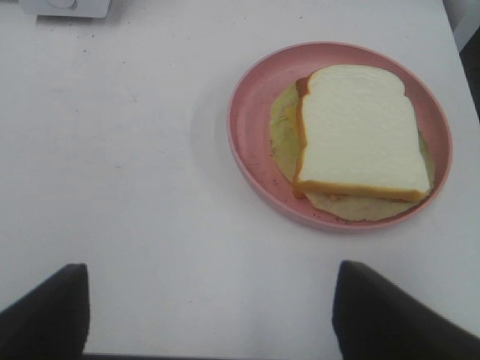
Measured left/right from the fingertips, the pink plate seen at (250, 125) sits four centimetres to the right.
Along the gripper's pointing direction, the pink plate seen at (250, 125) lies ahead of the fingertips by thirty centimetres.
